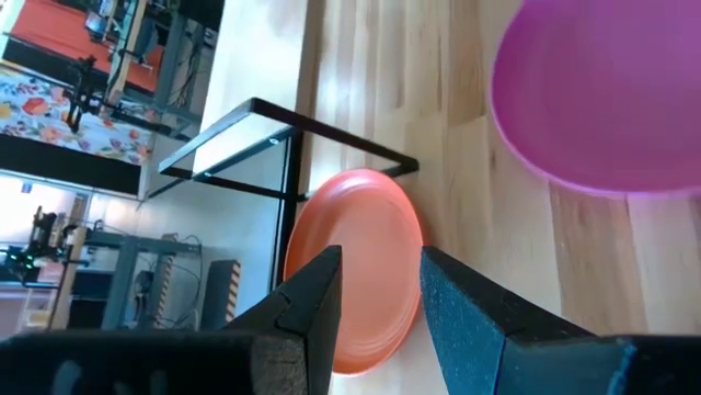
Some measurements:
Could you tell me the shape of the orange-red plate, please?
It is round, though it looks oval from this angle.
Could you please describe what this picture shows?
A dark gripper is positioned over a wooden tabletop with an orange-red plate, a black metal frame and a larger purple-pink round item, while robotic equipment stands in the background.
How far away from the viewer does the orange-red plate at (367,252) sit?
367 millimetres.
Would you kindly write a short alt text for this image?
Gripper camera view of a coral plate beside a black wire frame on a wooden table.
Distance of the spot at pixel (663,173) from the lens?
198 millimetres.
Camera-to-spot at pixel (108,297) range?
2620 millimetres.
